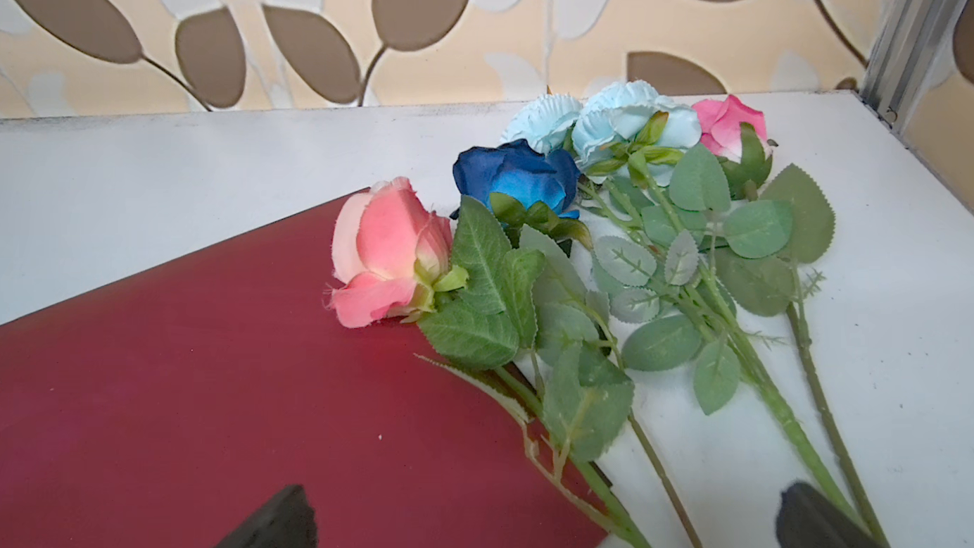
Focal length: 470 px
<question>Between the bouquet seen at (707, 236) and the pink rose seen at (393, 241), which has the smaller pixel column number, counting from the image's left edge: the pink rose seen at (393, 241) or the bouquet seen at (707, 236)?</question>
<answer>the pink rose</answer>
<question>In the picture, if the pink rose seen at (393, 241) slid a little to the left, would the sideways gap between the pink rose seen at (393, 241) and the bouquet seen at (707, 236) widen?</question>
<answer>yes</answer>
